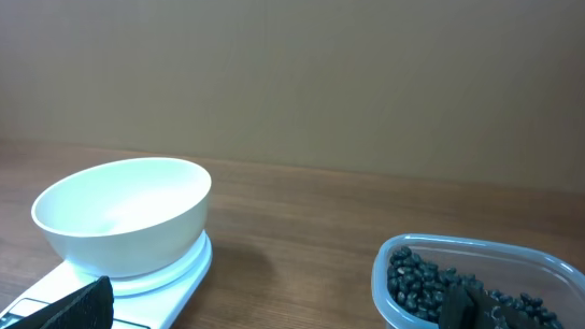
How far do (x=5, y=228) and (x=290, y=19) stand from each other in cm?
51.4

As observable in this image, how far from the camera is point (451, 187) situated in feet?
1.879

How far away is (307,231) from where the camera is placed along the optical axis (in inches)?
18.06

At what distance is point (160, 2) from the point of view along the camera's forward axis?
60.1 cm

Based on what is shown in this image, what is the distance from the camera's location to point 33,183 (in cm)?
59.0

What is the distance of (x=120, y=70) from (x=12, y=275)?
42.8 cm

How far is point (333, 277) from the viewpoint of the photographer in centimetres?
37.7

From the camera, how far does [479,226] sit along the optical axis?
469 millimetres

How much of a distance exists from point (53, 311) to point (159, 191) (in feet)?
1.185

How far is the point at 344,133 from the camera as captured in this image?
2.010ft

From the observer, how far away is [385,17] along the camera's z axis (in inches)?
20.69

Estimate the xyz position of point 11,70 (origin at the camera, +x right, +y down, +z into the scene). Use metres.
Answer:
(-0.613, -0.205, 0.739)

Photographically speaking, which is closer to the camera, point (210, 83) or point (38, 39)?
point (210, 83)

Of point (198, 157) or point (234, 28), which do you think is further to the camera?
point (198, 157)

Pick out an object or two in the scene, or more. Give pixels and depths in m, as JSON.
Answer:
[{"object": "plain wall", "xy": [372, 76], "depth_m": 0.563}]

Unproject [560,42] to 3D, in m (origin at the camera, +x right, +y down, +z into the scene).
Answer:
(0.364, -0.166, 0.484)

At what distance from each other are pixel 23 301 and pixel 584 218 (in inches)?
26.70

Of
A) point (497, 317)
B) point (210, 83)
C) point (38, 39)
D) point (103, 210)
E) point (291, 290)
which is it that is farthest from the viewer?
point (38, 39)
